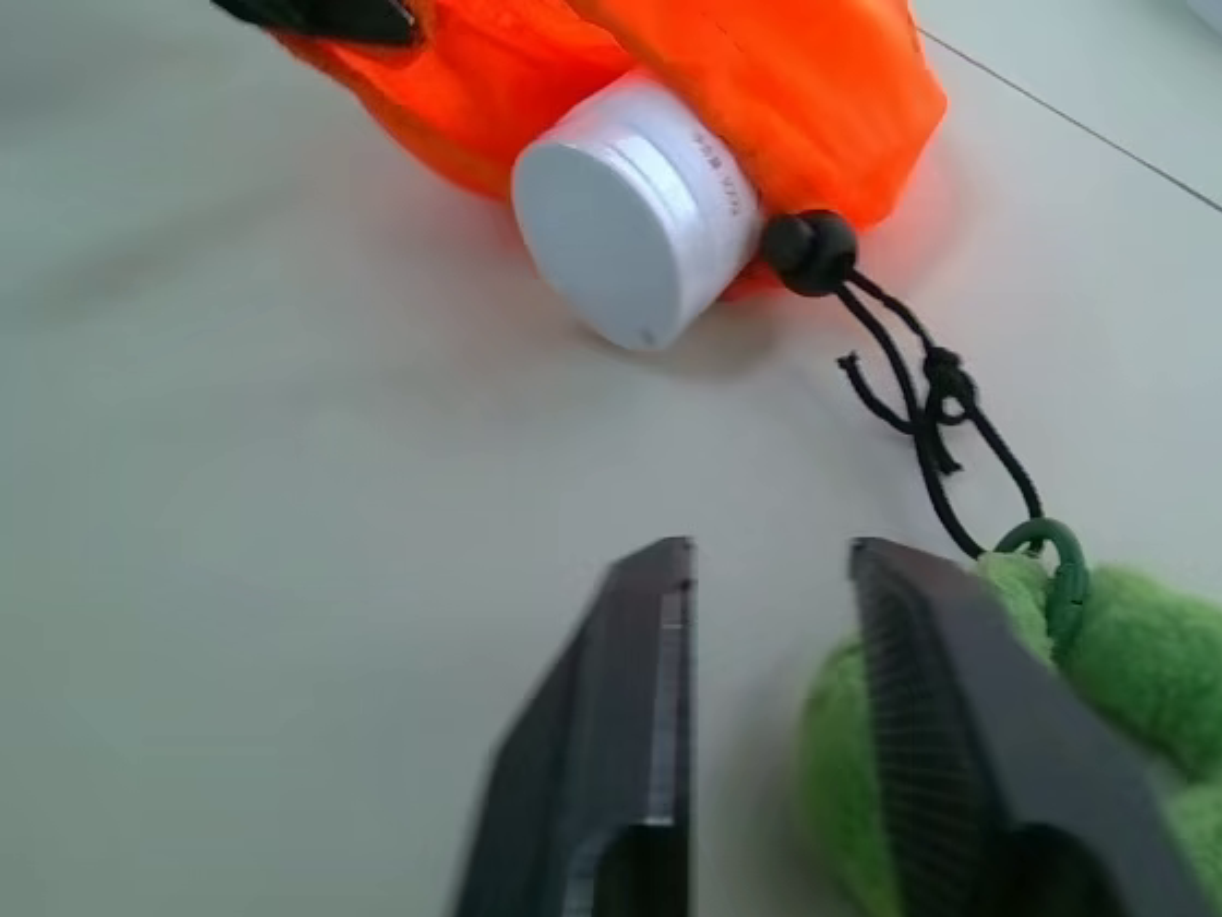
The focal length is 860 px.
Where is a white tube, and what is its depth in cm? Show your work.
Pixel: (638, 206)
Opposite edges: (550, 130), (716, 297)
Apparent span = sqrt((716 - 550)^2 + (297 - 130)^2) = 235 px
Actual span ≈ 4.3 cm
Depth = focal length * actual span / apparent span = 860 * 4.3 / 235 = 15.7 cm
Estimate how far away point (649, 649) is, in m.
0.073
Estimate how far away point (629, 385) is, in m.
0.170
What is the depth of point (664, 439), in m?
0.159
